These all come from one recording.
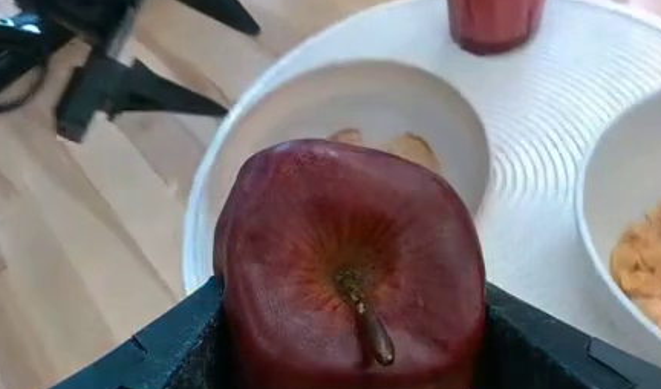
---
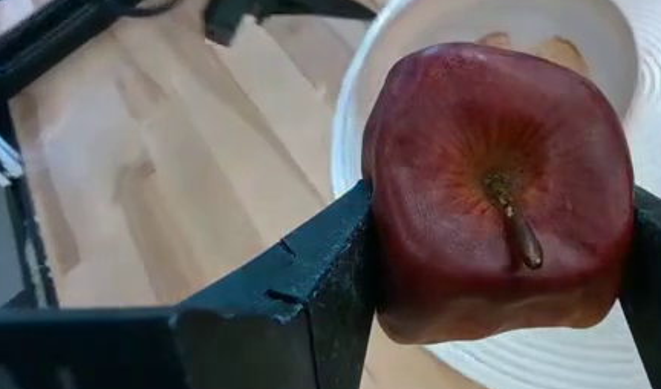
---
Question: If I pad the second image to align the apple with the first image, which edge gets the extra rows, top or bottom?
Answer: top

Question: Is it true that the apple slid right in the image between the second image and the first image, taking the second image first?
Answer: no

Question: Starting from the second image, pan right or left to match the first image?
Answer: right

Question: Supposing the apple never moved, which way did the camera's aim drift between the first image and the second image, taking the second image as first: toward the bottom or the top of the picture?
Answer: the top

